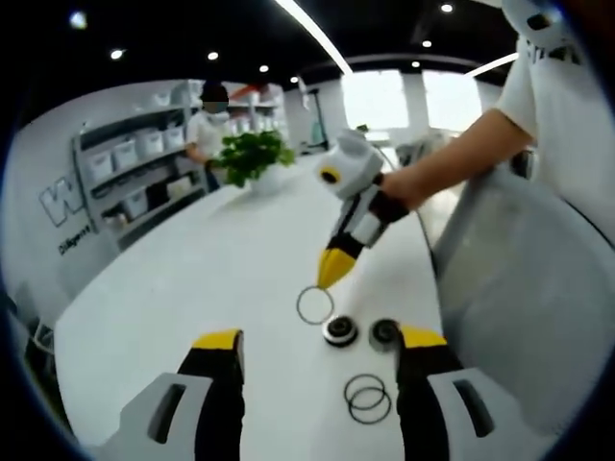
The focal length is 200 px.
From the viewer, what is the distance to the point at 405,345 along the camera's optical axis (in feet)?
0.270

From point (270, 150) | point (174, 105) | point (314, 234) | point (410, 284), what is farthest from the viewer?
point (174, 105)

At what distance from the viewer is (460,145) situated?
22.0 centimetres

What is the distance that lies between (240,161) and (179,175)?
7.581 ft

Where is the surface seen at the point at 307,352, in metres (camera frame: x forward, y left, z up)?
(0.223, 0.009, -0.145)

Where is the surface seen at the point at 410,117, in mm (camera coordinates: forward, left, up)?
(3800, -2253, 2755)

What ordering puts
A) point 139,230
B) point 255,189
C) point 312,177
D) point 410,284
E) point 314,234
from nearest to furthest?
1. point 410,284
2. point 314,234
3. point 255,189
4. point 312,177
5. point 139,230

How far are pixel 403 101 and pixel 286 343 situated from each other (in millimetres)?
5182

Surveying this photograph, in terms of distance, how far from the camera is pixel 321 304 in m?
0.292

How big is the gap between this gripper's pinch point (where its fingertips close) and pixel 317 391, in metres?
0.126

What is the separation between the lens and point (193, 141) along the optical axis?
1.257 meters

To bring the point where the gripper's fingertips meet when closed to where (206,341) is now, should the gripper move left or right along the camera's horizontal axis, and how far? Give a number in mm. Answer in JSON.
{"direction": "left", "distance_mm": 59}

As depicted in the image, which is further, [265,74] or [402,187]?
[265,74]

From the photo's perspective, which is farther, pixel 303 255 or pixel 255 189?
pixel 255 189

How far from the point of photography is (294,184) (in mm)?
933

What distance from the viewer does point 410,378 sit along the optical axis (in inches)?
2.38

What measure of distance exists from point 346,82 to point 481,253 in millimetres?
5271

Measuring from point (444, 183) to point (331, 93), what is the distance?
5.223 metres

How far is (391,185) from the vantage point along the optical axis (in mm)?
243

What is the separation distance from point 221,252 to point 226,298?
18.7 cm

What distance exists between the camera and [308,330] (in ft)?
0.831

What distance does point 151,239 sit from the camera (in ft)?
2.336

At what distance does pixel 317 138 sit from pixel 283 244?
184.6 centimetres

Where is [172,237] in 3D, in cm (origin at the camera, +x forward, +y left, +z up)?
(66.5, 55.6, -0.8)

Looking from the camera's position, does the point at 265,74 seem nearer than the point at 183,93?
No

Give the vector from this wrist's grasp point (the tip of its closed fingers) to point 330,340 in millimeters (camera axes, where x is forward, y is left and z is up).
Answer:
(101, -15, -64)

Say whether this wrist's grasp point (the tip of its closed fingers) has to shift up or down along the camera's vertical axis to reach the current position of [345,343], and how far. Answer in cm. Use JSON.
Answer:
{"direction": "down", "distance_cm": 6.9}
